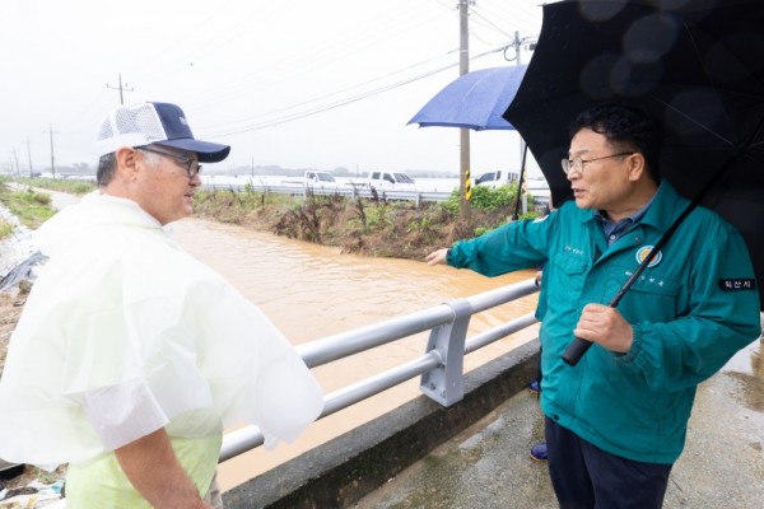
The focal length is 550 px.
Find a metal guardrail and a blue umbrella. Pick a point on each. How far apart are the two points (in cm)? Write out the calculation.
Metal guardrail: at (425, 365), depth ≈ 171.4 cm
Blue umbrella: at (476, 104), depth ≈ 275.6 cm
Difference in the image plane ≈ 114.8 cm
Depth difference = 275.6 - 171.4 = 104.2 cm
Total distance = √(difference in the image plane² + depth difference²) = √(114.8² + 104.2²) = 155.0 cm
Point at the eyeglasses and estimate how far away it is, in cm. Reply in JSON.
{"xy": [582, 162], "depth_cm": 115.9}
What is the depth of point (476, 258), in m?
1.442
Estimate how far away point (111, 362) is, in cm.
83.1
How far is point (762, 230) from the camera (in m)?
1.165
